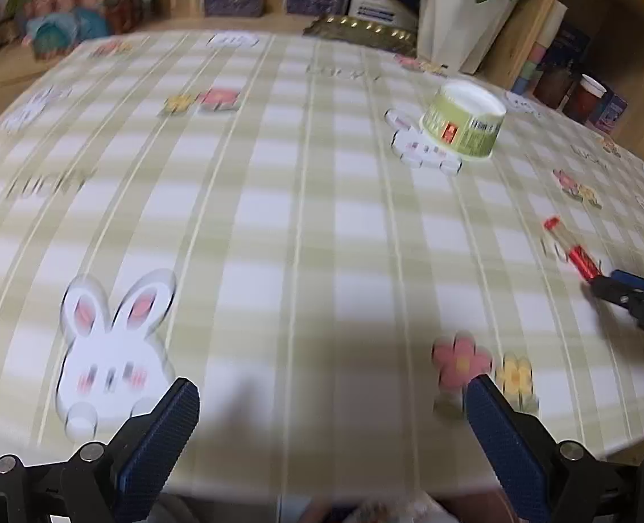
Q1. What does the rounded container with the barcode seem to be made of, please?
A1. It seems to be made of plastic or coated paper.

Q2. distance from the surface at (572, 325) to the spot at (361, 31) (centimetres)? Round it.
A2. ~66 centimeters

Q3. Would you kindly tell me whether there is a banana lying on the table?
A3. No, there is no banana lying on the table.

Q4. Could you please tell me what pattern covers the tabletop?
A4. The tabletop has a green and white checked pattern decorated with cartoon rabbits and flowers.

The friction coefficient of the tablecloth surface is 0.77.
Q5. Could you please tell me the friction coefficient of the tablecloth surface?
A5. The friction coefficient of the tablecloth surface is 0.77.

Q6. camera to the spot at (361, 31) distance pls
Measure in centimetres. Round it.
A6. ~61 centimeters

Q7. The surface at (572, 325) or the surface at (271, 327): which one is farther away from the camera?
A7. the surface at (572, 325)

